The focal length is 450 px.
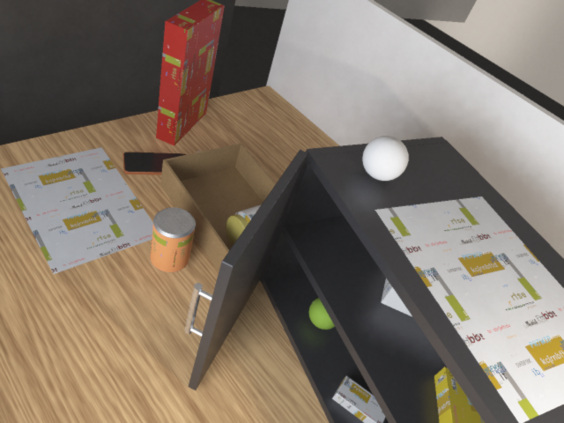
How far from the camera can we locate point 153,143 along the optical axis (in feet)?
3.648

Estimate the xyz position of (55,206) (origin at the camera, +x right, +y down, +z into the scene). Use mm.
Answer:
(-451, -10, 903)

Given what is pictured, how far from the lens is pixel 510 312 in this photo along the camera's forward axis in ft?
1.826

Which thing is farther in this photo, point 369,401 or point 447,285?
point 369,401

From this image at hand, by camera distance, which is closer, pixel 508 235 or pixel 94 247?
pixel 508 235

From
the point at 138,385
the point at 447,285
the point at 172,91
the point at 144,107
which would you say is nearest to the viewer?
the point at 447,285

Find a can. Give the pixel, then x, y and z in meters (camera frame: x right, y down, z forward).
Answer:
(172, 239), at (-0.192, 0.049, 0.792)

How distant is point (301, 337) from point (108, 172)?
556 mm

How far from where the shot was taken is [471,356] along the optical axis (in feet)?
1.623

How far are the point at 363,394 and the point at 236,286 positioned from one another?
1.047ft

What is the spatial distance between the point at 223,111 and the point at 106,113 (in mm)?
405

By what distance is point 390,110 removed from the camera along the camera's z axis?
114.9 centimetres

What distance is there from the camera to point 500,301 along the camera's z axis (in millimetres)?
565

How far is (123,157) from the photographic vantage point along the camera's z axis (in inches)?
40.91

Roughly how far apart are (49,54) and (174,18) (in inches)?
17.45

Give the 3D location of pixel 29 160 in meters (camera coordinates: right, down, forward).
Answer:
(-0.540, -0.108, 0.969)

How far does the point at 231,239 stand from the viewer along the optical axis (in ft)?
3.064

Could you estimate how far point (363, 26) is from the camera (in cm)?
112.6

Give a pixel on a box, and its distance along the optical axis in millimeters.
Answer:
(359, 402), 741 millimeters
